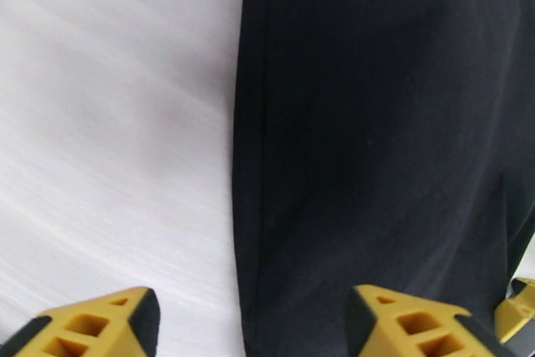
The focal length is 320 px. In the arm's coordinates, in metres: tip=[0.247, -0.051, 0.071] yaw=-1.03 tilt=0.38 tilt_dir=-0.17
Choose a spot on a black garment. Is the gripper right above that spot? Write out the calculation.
Black garment: at (383, 120)
Going straight down, the gripper lands at: (213, 226)
Offset right in the picture ≈ 0.088 m
Offset up in the picture ≈ 0.052 m
Picture right, in the arm's axes = (cos(yaw), sin(yaw)) = (cos(-1.03), sin(-1.03)) = (0.515, -0.857)
Picture up, in the arm's axes = (-sin(yaw), cos(yaw)) = (0.857, 0.515)
Move = offset right × picture right + offset up × picture up = 0.088 × (0.515, -0.857) + 0.052 × (0.857, 0.515) = (0.090, -0.049) m
New position = tip + move = (0.247, -0.051) + (0.090, -0.049) = (0.337, -0.100) m
Distance to move = √(0.090² + (-0.049)²) = 0.102 m
Lined up (within 0.02 m)? 0.102 ≥ 0.02, so no
